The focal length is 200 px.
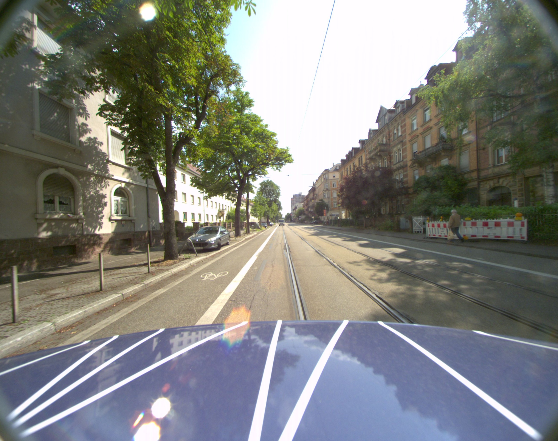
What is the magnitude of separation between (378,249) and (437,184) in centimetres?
1511

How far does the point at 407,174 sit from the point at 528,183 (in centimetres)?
1484

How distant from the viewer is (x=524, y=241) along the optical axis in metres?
8.99

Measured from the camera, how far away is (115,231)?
10.3 m

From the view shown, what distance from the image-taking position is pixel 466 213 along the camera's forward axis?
1215cm

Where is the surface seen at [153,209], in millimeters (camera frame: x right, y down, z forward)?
(-8666, -924, 13437)

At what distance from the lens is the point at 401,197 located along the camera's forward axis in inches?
1114

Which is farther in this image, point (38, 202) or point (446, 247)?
point (446, 247)

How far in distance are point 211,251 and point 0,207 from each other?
7.80 metres

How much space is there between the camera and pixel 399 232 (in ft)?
61.0

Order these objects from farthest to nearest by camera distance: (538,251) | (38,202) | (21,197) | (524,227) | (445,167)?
(445,167) > (524,227) > (538,251) > (38,202) > (21,197)

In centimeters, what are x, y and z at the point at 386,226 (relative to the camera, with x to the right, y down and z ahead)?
(1177, 42, 2160)

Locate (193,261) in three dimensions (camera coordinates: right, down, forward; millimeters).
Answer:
(-3783, 1706, 8530)

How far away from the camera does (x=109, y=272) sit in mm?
7065

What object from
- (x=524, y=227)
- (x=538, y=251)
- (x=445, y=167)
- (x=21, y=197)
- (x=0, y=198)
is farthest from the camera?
(x=445, y=167)

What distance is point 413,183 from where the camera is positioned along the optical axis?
83.8 feet

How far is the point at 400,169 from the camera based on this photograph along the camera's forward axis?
28088 millimetres

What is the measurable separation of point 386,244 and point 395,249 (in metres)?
1.80

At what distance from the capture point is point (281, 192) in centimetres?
6646

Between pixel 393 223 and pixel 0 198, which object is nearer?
pixel 0 198

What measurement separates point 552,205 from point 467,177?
9.06 metres

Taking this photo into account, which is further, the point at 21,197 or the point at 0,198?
the point at 21,197

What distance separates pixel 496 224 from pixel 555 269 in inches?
202
